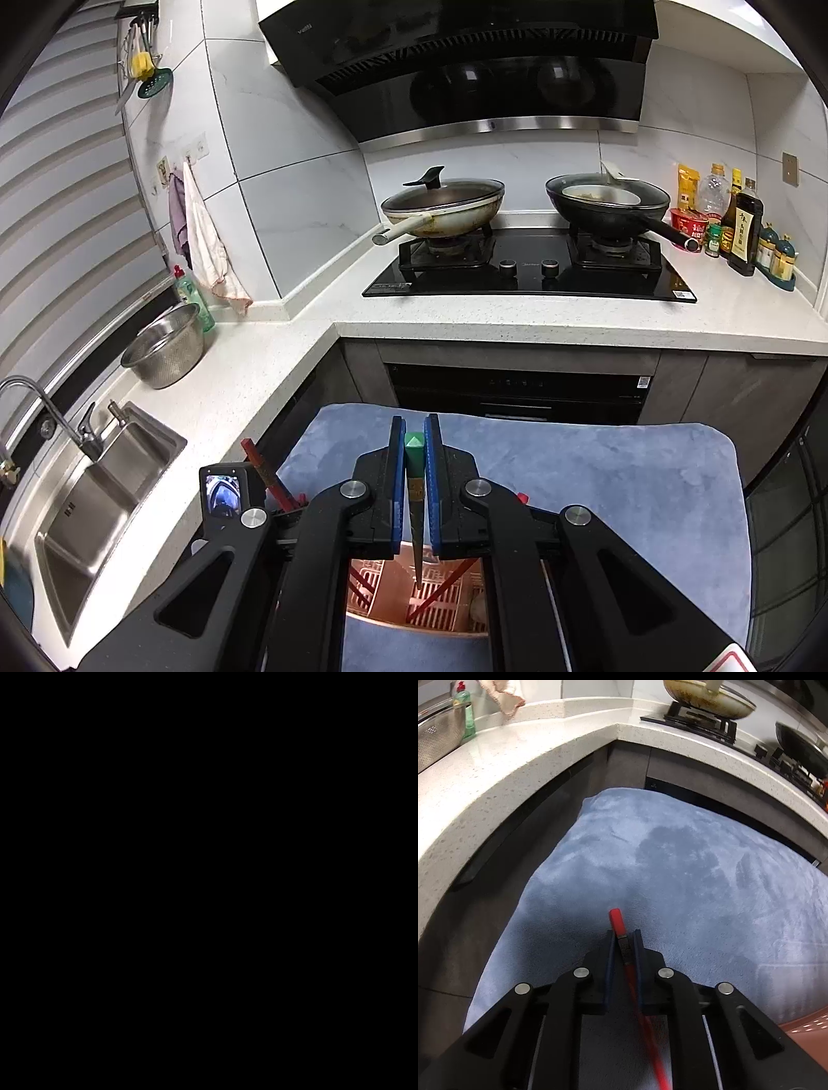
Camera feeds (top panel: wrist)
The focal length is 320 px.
### Could you estimate how far the white L-shaped counter seen at <518, 332> is from the camera? Roughly is fine.
22 inches

### is the green chopstick seen at <413, 455> further away than 1.7 inches from cam
Yes

### Now find how far the pink slotted utensil basket seen at <386, 579> is from the green chopstick seen at <413, 455>. Roughly is fine.
8 inches

### How far into the scene is the steel colander seen at <166, 352>, counting from the camera? Roughly is fine.
23 inches

### In this picture, how far from the camera is the pink slotted utensil basket seen at <386, 579>? Roughly is fine.
8 inches

### How much distance separates the camera from point <388, 394>? Roughly is fine.
31 inches

### Give me the range from the camera to the cloth seen at <595, 465>. Roughly is fine.
14 inches

### Tell me if point <333, 239> is farther away than point <300, 139>.
Yes

